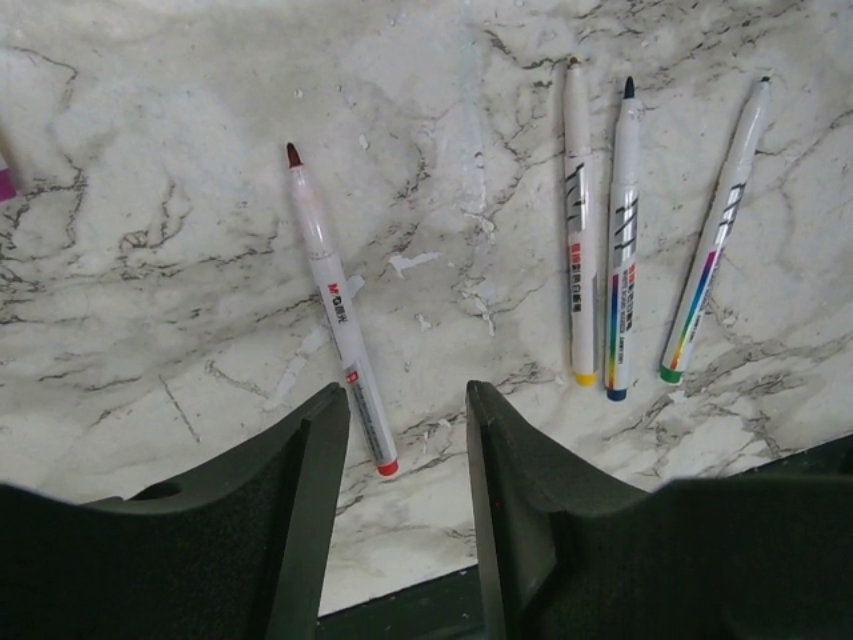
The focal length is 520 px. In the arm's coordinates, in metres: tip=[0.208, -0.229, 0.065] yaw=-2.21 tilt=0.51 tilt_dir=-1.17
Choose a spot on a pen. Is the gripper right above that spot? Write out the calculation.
Pen: at (736, 170)
Going straight down, the gripper lands at: (371, 318)
Gap right in the picture: about 0.144 m
Gap up in the picture: about 0.050 m
Picture right, in the arm's axes = (cos(yaw), sin(yaw)) = (cos(-2.21), sin(-2.21)) = (-0.597, -0.803)
Picture up, in the arm's axes = (-sin(yaw), cos(yaw)) = (0.803, -0.597)
Move = gap right * picture right + gap up * picture up = 0.144 * (-0.597, -0.803) + 0.050 * (0.803, -0.597) = (-0.046, -0.145) m
Target = tip + move = (0.208, -0.229) + (-0.046, -0.145) = (0.162, -0.374) m
Length of the move = sqrt((-0.046)^2 + (-0.145)^2) = 0.152 m
Lined up (within 0.02 m)? 0.152 >= 0.02, so no
